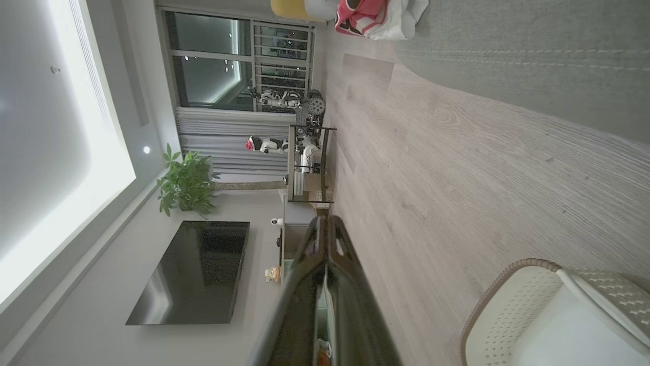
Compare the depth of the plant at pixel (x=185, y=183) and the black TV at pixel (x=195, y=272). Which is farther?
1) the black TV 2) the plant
2
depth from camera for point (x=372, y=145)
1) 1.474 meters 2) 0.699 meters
1
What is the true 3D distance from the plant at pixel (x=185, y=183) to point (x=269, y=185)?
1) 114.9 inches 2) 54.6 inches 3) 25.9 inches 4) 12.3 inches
2
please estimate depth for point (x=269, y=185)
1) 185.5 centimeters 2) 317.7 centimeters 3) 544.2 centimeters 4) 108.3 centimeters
2
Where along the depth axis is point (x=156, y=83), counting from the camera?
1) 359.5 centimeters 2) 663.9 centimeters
1
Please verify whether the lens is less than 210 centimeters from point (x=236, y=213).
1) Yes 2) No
2
